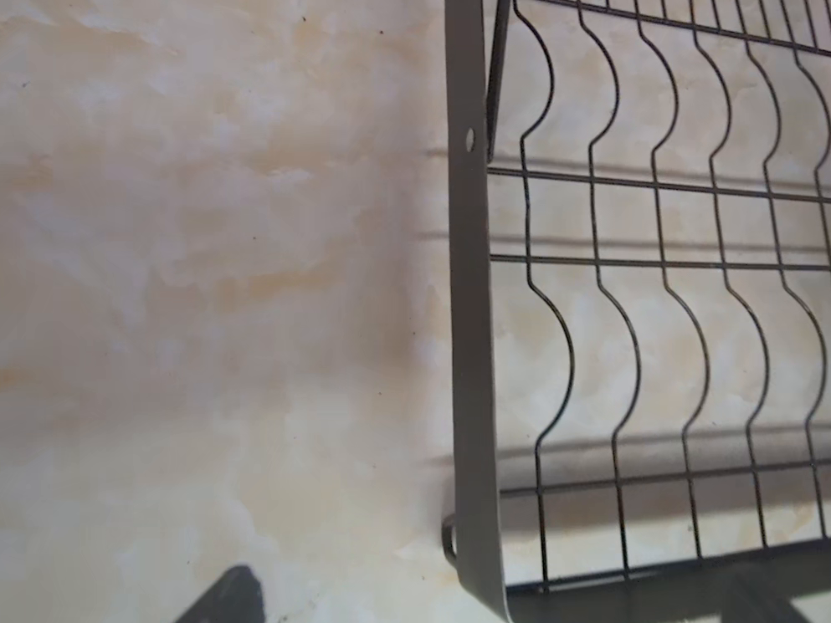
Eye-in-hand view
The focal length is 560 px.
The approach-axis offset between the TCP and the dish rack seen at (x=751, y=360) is 18 cm.
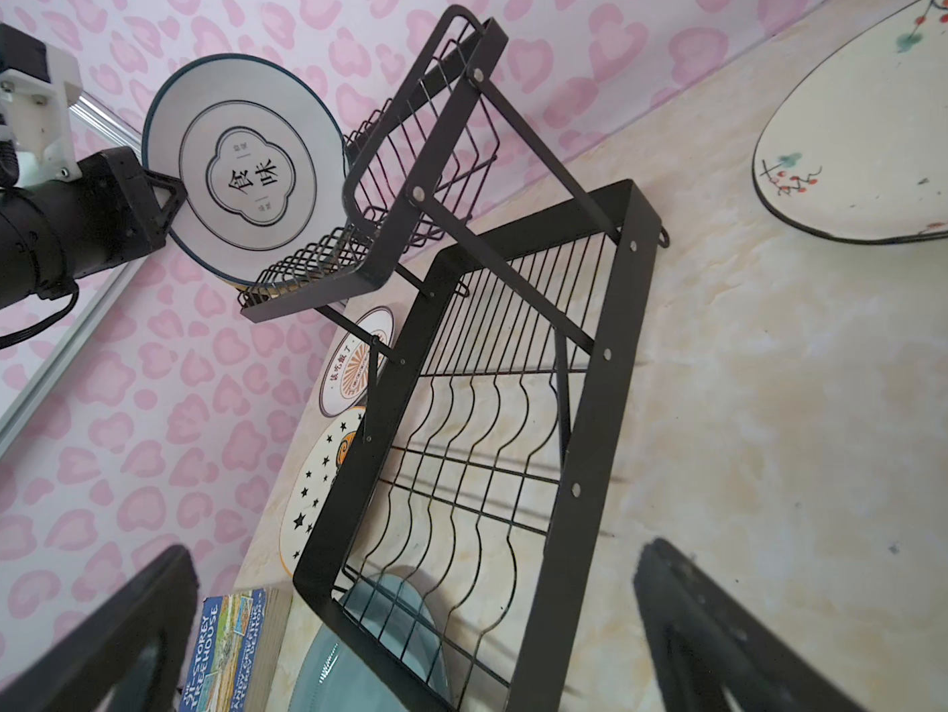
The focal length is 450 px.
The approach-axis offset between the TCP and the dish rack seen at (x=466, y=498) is 25 cm.
